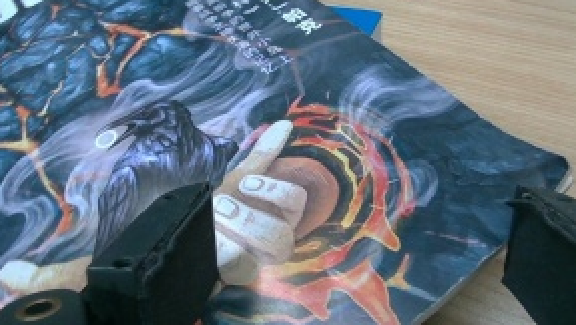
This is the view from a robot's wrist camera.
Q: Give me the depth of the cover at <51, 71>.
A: 6.7 inches
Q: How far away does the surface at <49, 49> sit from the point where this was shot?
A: 7.0 inches
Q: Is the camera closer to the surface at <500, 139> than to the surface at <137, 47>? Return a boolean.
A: true
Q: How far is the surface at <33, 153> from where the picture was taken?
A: 5.1 inches
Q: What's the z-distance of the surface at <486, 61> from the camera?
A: 7.6 inches
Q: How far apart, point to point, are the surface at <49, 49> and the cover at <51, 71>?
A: 0.6 inches
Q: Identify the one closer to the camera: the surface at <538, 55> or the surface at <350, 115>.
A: the surface at <350, 115>
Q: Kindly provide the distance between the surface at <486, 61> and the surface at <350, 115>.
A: 4.1 inches
